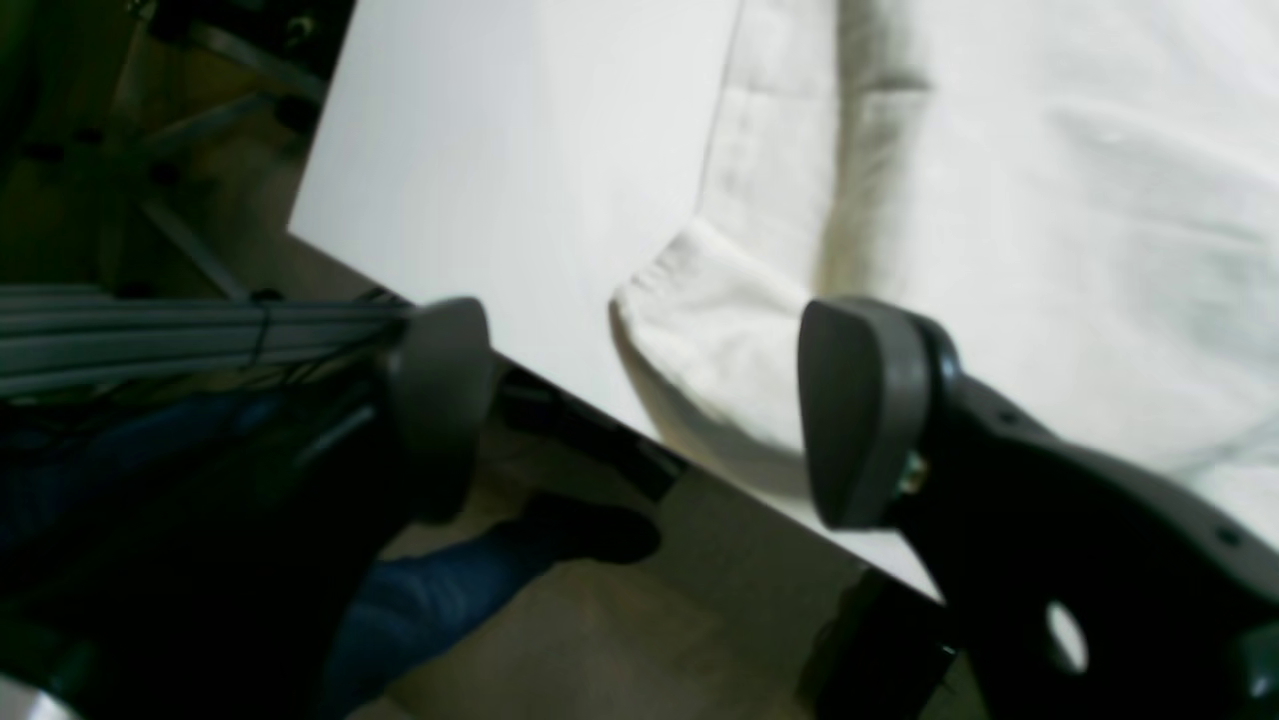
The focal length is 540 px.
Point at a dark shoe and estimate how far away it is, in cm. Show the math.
Location: (611, 533)
Opposite edges: (585, 557), (595, 505)
Span in the image = √((595 - 585)² + (557 - 505)²) = 53 px
Physical span ≈ 9.5 cm
Depth = focal length × physical span / span in the image = 540 × 9.5 / 53 = 96.8 cm
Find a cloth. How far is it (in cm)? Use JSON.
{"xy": [992, 163], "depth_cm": 17.2}
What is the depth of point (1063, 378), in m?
0.170
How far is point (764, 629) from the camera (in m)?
0.983
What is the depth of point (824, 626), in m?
0.951
